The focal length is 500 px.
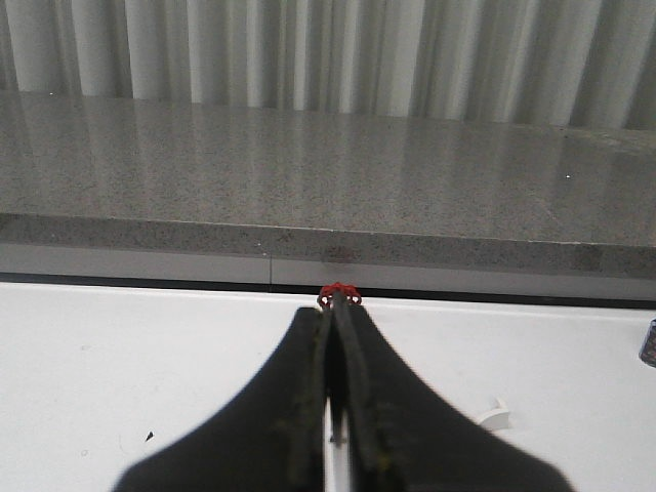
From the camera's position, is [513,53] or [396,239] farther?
[513,53]

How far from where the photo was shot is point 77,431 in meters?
0.441

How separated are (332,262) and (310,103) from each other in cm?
64.0

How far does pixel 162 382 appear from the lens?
19.66 inches

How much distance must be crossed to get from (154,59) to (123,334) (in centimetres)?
78.3

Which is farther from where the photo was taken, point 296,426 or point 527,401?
point 527,401

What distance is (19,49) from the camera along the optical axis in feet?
3.661

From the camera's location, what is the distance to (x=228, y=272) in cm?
64.4

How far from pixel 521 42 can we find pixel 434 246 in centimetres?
64.0

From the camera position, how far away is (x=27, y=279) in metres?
0.642

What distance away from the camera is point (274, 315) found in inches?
23.99

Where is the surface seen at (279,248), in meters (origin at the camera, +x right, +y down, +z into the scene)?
(-0.061, 0.028, 0.622)

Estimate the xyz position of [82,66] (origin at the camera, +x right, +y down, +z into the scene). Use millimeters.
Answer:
(-550, -356, 1140)

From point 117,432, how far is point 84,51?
0.955 metres

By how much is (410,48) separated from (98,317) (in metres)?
0.813

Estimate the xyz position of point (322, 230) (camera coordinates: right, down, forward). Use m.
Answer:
(-0.008, 0.006, 0.611)

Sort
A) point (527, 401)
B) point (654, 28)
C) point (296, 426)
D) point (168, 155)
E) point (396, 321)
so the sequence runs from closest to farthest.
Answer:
point (296, 426) → point (527, 401) → point (396, 321) → point (168, 155) → point (654, 28)

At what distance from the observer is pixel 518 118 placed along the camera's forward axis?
1132 mm

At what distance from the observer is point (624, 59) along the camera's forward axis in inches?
42.18

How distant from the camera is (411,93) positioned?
1.115 m

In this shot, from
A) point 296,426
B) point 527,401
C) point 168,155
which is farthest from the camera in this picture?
point 168,155

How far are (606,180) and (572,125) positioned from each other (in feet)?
1.205

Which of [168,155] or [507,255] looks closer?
[507,255]
